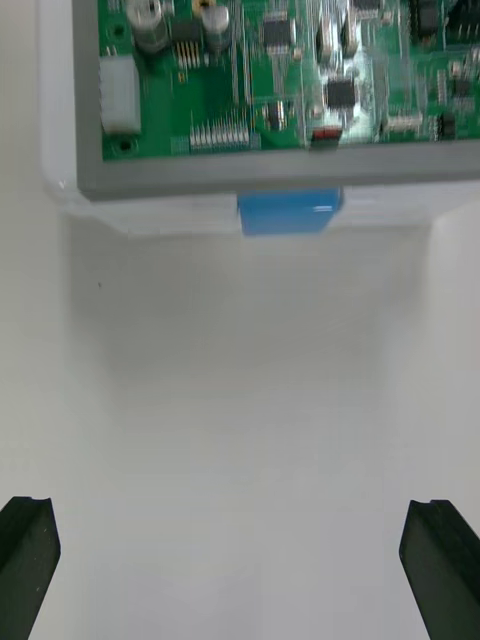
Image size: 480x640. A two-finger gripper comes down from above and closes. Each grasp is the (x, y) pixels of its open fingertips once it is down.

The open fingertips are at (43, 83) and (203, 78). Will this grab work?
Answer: Yes

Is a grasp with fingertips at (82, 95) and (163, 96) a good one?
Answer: Yes

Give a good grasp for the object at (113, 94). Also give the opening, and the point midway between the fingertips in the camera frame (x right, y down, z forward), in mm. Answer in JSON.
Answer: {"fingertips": [[76, 98], [169, 96]], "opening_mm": 35, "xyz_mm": [-41, -83, 144]}

